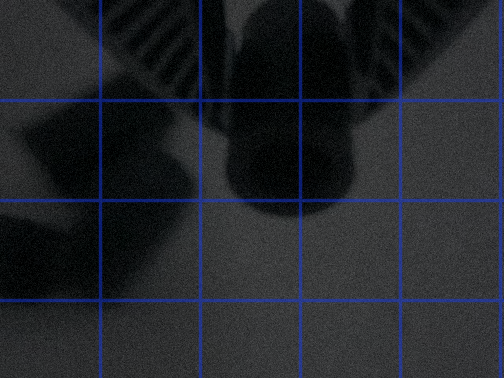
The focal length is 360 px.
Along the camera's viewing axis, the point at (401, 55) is 68 mm out.
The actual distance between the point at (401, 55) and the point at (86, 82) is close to 143 mm.
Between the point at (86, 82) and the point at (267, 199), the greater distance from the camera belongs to the point at (86, 82).
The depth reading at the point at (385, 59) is 69 mm.
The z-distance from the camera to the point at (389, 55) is 68 mm.
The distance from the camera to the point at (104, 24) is 58 mm.
